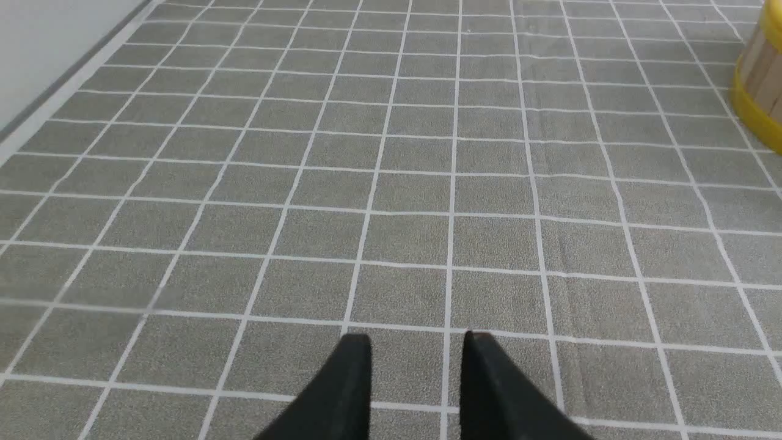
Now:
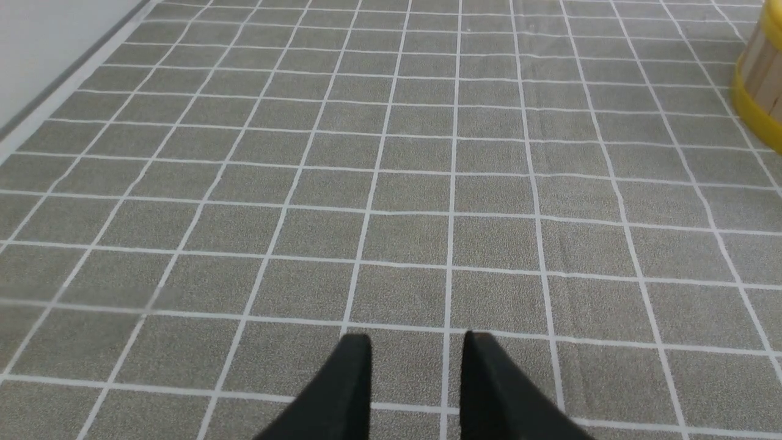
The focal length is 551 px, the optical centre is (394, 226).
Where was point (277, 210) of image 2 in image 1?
[278, 210]
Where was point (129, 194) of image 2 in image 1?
[131, 195]
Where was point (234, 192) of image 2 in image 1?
[235, 192]
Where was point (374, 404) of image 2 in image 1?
[374, 404]
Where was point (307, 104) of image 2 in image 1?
[308, 104]
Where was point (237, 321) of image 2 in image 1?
[238, 321]
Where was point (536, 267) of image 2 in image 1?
[536, 268]
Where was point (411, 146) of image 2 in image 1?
[411, 147]
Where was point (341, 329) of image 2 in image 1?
[341, 328]
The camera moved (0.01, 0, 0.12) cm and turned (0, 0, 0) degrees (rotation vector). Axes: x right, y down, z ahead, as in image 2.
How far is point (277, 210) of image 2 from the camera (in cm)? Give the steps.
Same point in image 1: (278, 210)
Lens distortion: small
Corrected for the turn = (278, 210) rotated by (0, 0, 0) degrees = (278, 210)
Disparity in x = 278 - 277 = 1 px, too small to triangulate
Estimated depth ≈ 32.3 cm
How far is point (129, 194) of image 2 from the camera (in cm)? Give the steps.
Same point in image 1: (131, 195)
Lens distortion: small
Corrected for the turn = (131, 195) rotated by (0, 0, 0) degrees = (131, 195)
Disparity in x = 131 - 129 = 2 px, too small to triangulate
Estimated depth ≈ 33.4 cm
